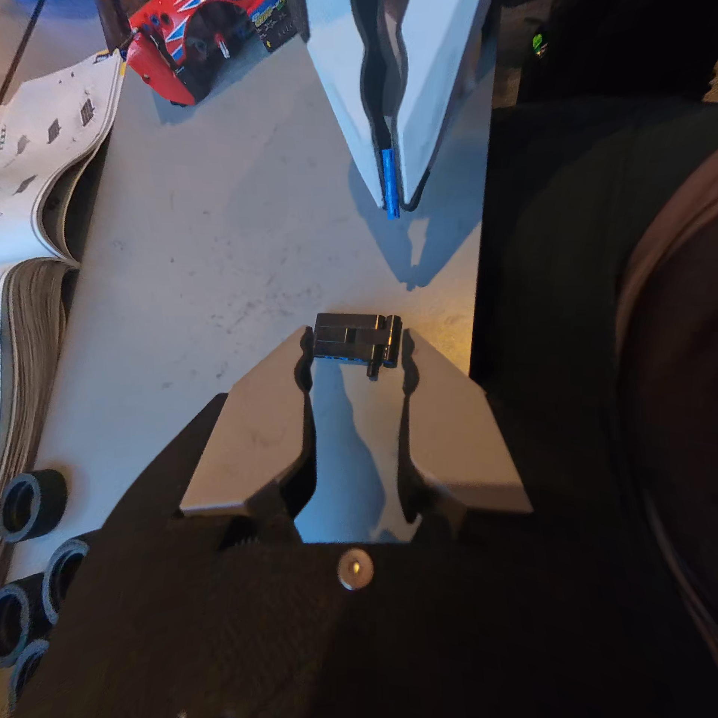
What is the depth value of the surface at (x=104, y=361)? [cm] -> about 22.1 cm
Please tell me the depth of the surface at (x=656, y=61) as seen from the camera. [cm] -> about 57.8 cm
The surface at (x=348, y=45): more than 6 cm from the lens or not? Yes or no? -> yes
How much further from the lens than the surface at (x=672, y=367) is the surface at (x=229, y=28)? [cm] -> about 8.9 cm
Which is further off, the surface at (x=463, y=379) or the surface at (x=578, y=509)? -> the surface at (x=463, y=379)
